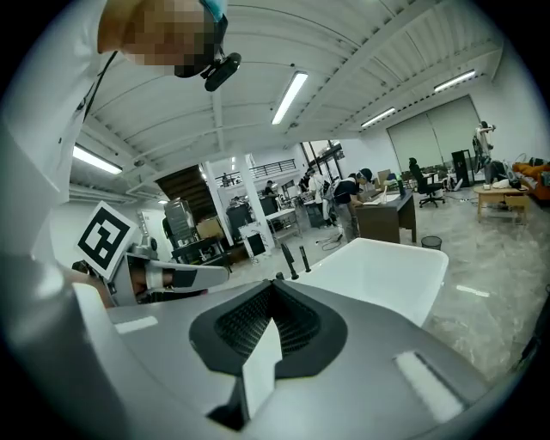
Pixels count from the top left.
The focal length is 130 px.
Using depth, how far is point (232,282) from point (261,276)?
Point (232,282) and point (261,276) are 56 centimeters apart.
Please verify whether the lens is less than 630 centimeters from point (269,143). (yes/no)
Yes
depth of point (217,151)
The camera's distance to point (217,151) comes out to 257 centimeters.
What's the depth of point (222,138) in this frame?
In camera coordinates, point (222,138) has a depth of 222 centimeters.
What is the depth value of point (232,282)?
From the lens, point (232,282) is about 213 centimeters away.
